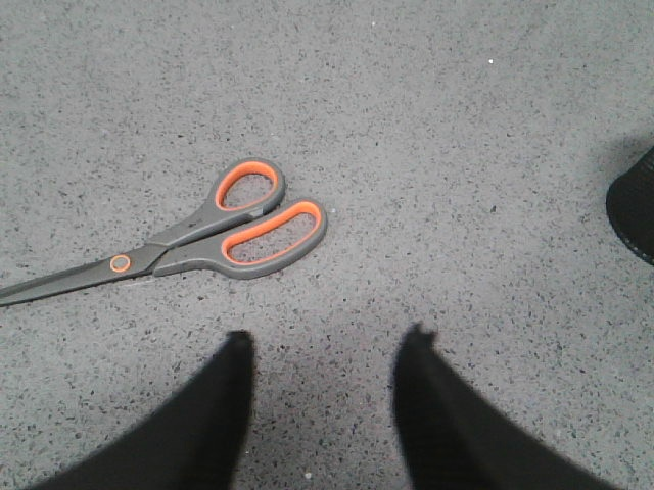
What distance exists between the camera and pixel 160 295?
0.284m

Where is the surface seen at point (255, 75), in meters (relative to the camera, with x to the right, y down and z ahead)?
(-0.053, -0.111, 0.375)

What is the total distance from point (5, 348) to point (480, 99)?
13.68 inches

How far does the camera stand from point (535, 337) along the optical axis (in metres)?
0.294

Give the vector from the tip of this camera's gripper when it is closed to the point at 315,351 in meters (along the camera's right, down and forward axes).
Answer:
(-0.006, 0.037, 0.160)

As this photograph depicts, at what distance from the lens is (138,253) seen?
0.287 meters

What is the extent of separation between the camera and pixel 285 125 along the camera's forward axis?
0.354m

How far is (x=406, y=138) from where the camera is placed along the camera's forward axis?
14.14 inches

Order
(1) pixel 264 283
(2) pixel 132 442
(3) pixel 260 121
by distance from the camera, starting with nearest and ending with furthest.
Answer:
1. (2) pixel 132 442
2. (1) pixel 264 283
3. (3) pixel 260 121

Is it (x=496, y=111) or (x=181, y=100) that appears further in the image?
(x=496, y=111)

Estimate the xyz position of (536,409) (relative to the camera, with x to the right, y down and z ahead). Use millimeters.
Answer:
(112, 99, 273)

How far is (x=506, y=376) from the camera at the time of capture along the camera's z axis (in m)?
0.280

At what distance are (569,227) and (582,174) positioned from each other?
1.96 inches

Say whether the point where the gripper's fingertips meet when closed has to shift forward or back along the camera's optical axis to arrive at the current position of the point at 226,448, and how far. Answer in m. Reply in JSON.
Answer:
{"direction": "back", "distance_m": 0.032}

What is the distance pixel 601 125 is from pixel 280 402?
1.027 ft

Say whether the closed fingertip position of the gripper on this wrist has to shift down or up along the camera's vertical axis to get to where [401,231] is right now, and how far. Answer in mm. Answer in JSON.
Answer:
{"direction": "up", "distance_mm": 29}

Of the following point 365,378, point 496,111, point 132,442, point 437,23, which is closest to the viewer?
point 132,442

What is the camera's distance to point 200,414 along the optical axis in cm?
7.8

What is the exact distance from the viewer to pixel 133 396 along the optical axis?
25.5cm

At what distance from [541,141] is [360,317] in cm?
19.7

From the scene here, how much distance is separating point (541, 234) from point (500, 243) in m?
0.030

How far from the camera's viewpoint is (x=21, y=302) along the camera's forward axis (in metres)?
0.273

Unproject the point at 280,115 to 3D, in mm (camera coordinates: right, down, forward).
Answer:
(-34, -77, 358)

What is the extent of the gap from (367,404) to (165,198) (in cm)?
17.3

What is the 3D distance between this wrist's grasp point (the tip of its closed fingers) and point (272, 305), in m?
0.174
